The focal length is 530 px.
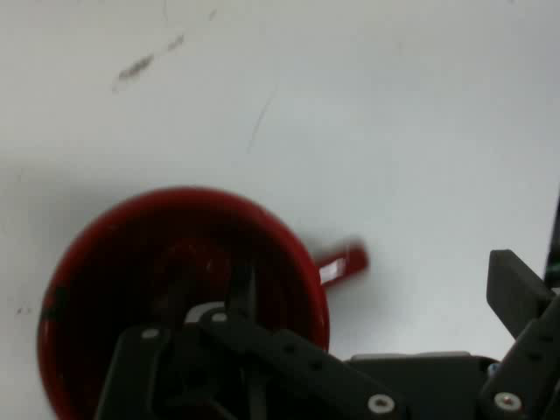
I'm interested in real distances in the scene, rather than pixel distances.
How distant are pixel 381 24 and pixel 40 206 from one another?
0.682ft

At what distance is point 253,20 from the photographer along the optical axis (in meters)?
0.293

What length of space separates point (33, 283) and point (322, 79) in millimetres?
183

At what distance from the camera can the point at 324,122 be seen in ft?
0.946

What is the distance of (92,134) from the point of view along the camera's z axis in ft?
0.908

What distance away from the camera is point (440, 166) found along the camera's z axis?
0.291 meters

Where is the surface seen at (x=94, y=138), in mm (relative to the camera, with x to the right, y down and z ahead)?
(-96, -37, 277)

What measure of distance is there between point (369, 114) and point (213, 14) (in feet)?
0.333

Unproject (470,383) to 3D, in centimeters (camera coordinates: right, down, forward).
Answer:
(3.8, 3.5, 10.7)

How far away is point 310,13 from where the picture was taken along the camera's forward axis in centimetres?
29.7

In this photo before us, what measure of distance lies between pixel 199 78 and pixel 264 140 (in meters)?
0.049

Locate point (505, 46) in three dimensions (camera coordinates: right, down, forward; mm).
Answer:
(128, -93, 304)

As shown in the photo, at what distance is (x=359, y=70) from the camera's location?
0.294 m

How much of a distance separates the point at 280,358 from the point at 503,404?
44 millimetres

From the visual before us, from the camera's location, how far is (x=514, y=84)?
0.989ft

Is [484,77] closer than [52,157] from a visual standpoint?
No

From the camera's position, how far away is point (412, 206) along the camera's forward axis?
28.6cm

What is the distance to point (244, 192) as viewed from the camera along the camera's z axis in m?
0.280

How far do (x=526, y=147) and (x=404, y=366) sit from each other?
0.224m

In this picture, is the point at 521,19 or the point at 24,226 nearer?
the point at 24,226

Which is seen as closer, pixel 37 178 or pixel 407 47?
pixel 37 178
